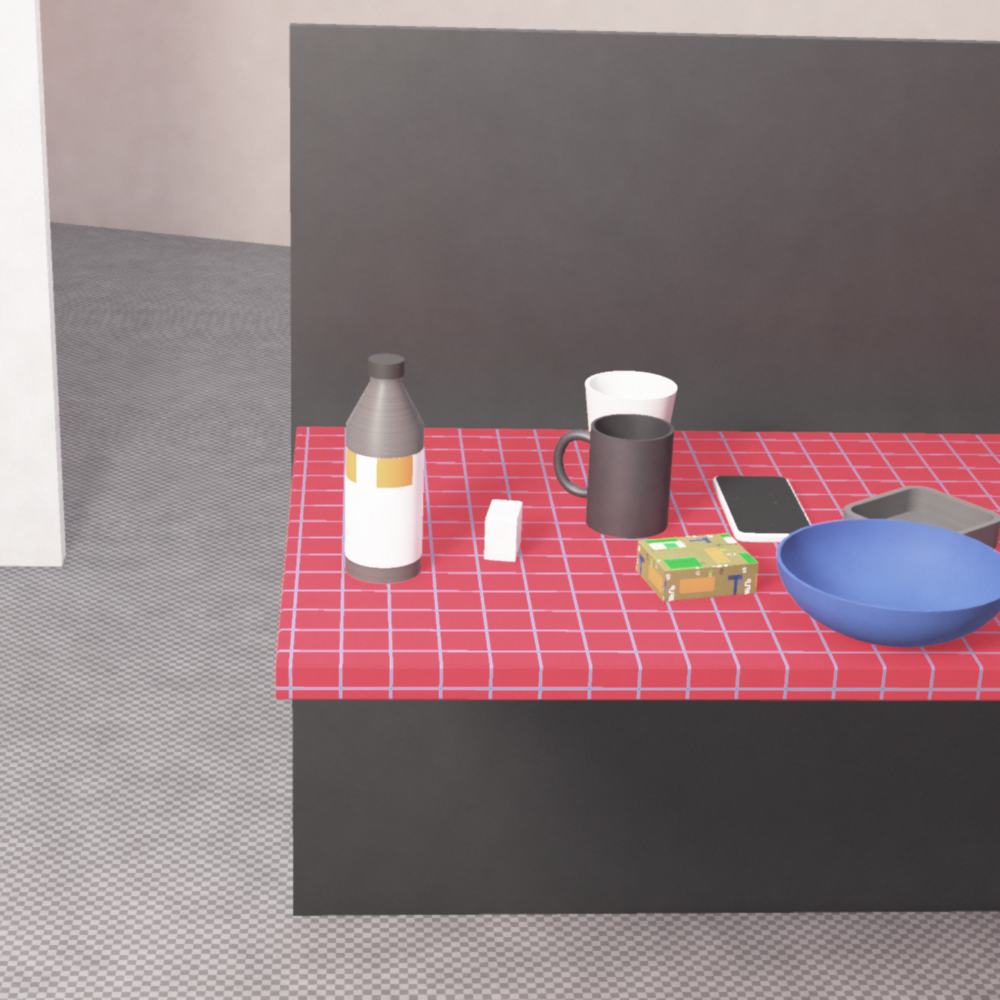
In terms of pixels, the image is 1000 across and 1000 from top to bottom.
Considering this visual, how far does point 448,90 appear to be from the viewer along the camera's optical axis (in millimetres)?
2065

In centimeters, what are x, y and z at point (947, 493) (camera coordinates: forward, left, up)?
(194.4, -43.0, 0.6)

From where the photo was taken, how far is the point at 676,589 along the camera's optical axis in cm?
168.1

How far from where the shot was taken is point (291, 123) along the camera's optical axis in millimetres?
2068

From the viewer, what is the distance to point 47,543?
3.331m

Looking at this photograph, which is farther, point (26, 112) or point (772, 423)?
point (26, 112)

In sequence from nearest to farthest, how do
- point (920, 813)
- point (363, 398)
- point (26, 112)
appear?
point (363, 398) → point (920, 813) → point (26, 112)

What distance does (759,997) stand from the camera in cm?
228.9

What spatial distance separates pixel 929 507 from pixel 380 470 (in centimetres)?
54.4

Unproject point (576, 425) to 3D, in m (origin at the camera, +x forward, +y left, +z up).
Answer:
(2.207, -0.084, 0.081)

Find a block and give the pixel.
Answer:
[503, 530]

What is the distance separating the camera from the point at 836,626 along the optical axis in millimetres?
1589

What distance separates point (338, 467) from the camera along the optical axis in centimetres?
195.4

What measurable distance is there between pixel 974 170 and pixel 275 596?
59.72 inches

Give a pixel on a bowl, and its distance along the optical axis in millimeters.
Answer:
[891, 580], 1711 millimeters

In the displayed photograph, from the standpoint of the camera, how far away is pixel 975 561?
1.684 metres

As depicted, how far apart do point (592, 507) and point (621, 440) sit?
7.6 centimetres

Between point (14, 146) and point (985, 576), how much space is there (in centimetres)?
192.2

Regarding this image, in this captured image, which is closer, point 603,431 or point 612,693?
point 612,693
